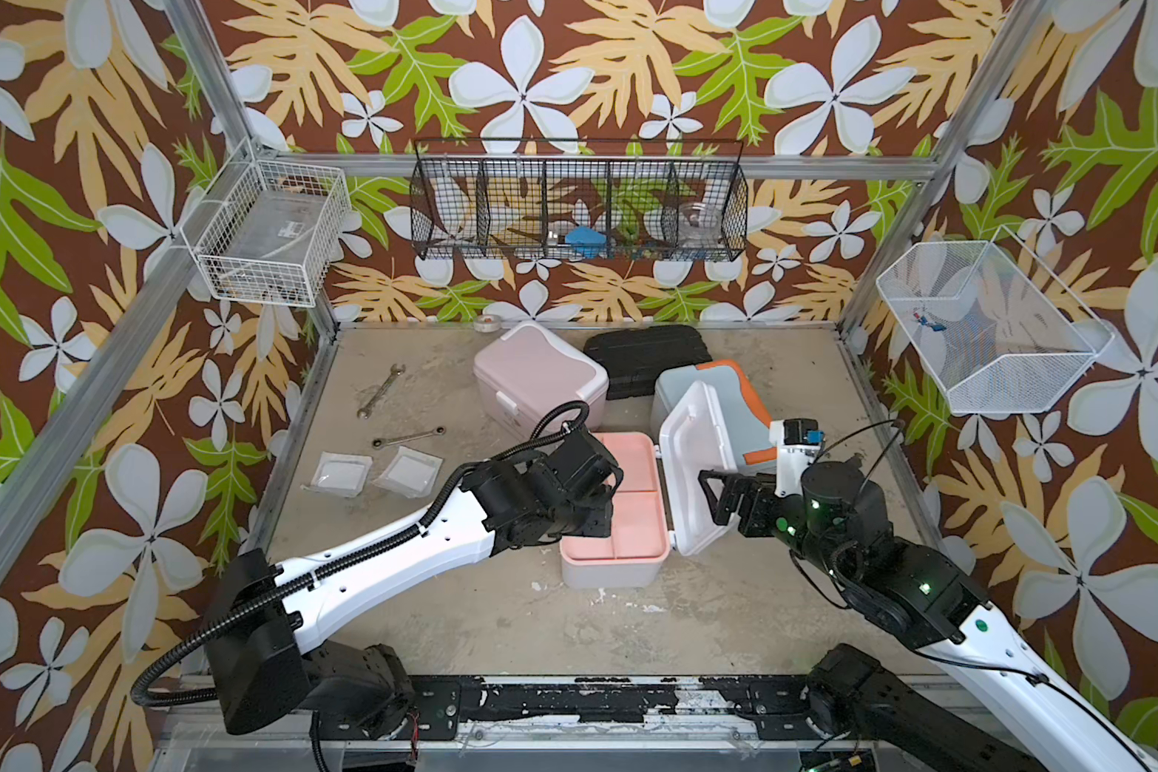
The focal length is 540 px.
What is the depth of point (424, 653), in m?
0.809
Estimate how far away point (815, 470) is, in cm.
55.0
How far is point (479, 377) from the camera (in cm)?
97.2
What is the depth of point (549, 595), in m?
0.862
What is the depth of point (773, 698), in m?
0.764
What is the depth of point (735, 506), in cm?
63.7
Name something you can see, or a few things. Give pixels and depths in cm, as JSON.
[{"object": "small steel wrench", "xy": [377, 444], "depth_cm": 103.7}, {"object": "black base rail", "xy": [437, 707], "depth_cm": 76.0}, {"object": "black plastic case", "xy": [631, 370], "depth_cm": 98.2}, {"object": "large steel wrench", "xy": [362, 412], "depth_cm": 108.3}]
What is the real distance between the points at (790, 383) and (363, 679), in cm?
94.3
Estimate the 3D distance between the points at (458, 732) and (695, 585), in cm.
41.0
